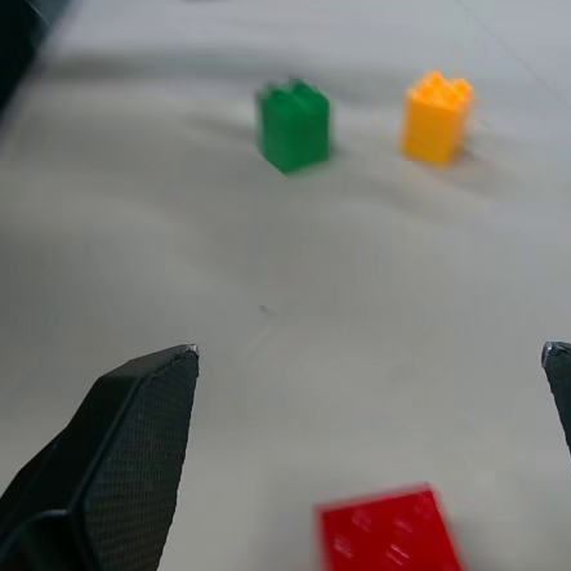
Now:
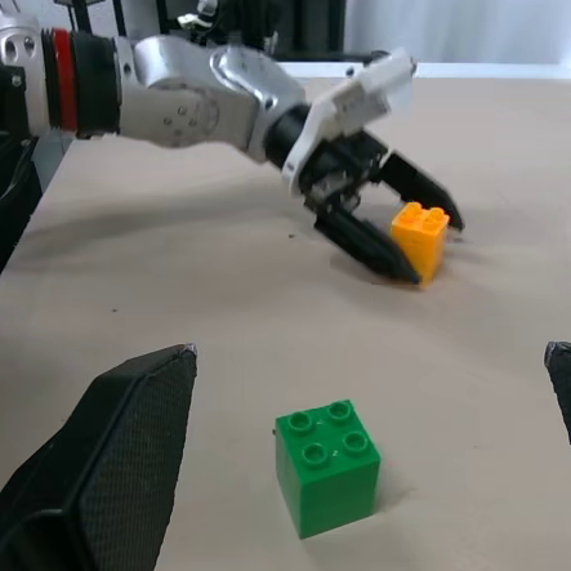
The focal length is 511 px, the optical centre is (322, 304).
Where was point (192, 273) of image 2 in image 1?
[186, 151]
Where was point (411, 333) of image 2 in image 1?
[423, 217]
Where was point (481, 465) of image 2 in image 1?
[490, 355]
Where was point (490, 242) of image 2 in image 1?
[519, 126]
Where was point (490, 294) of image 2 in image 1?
[514, 180]
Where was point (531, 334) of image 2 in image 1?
[557, 223]
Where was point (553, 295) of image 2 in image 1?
out of view
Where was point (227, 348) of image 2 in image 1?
[220, 228]
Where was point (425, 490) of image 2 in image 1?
[427, 377]
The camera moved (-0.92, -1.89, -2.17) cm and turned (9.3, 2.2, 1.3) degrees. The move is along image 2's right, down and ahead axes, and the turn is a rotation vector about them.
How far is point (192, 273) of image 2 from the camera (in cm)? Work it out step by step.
Match in image 1: (186, 151)
Lens distortion: small
With the camera's turn undone = (186, 151) rotated by (-9.3, -2.2, -1.3) degrees = (167, 240)
Parallax in y = 240 - 273 = -33 px
Pixels from centre = 240 - 304 = -64 px
Depth = (focal length × move down - pixels from centre × move ahead) / parallax = (511 × (-1.89) - (-64) × (-2.17)) / (-33) = (-965.79 - 138.88) / (-33) = -1104.67 / (-33) = 33.5 cm
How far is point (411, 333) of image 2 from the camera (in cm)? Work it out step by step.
Match in image 1: (423, 217)
Lens distortion: small
With the camera's turn undone = (423, 217) rotated by (-9.3, -2.2, -1.3) degrees = (400, 299)
Parallax in y = 299 - 333 = -34 px
Pixels from centre = 299 - 304 = -5 px
Depth = (focal length × move down - pixels from centre × move ahead) / parallax = (511 × (-1.89) - (-5) × (-2.17)) / (-34) = (-965.79 - 10.85) / (-34) = -976.64 / (-34) = 28.7 cm
